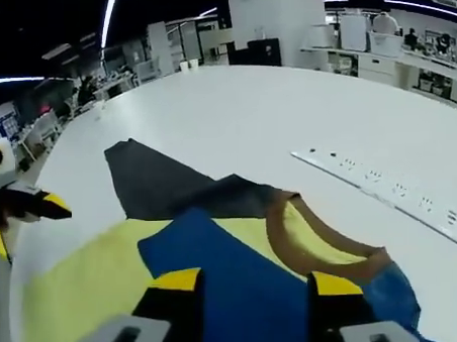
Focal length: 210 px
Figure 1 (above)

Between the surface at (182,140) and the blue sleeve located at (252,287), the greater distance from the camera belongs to the surface at (182,140).
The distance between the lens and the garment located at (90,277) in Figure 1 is 19 centimeters.
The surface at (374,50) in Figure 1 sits 144 centimeters from the camera.
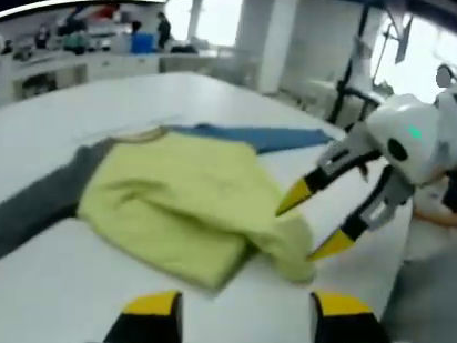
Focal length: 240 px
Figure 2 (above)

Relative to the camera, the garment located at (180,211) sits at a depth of 27 centimeters.
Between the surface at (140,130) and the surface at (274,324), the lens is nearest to the surface at (274,324).
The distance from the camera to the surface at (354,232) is 20 centimeters.
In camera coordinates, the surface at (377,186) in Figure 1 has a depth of 22 centimeters.
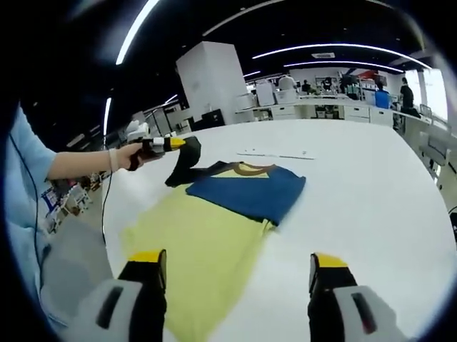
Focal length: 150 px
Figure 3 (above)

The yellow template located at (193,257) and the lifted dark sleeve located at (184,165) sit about 31 centimeters from each other.
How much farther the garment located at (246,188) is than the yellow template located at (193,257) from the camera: 13 centimeters.
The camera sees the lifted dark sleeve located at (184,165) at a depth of 46 centimeters.
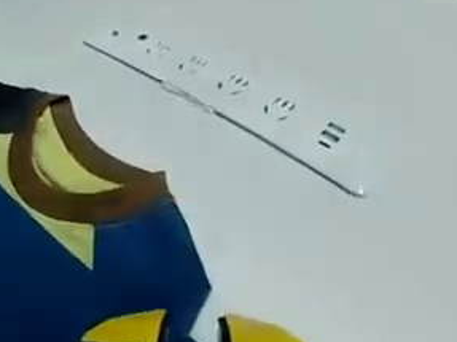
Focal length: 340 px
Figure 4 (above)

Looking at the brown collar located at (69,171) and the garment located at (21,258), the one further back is the brown collar.
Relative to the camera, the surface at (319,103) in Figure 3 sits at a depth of 179 centimeters.
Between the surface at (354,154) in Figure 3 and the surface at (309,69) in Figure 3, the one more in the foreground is the surface at (354,154) in Figure 3.
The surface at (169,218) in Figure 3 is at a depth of 34 centimeters.
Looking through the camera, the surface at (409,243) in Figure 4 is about 18 centimeters away.
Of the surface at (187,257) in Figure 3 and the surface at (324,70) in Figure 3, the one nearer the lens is the surface at (187,257) in Figure 3.
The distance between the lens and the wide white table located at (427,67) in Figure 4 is 30 centimeters.
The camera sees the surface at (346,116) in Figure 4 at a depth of 24 centimeters.
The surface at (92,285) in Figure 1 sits 18 centimeters from the camera.
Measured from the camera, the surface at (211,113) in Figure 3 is 261 centimeters away.
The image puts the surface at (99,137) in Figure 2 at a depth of 44 centimeters.
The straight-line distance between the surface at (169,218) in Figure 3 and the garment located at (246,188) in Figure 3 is 20 centimeters.
